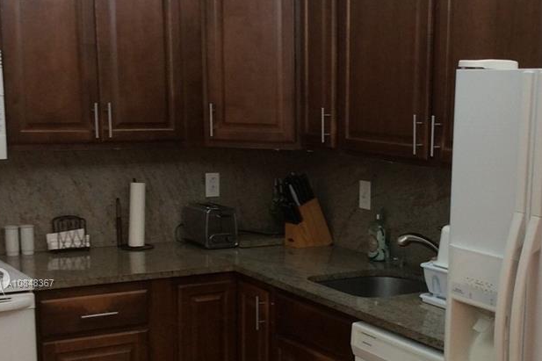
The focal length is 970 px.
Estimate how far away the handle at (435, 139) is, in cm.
325.6
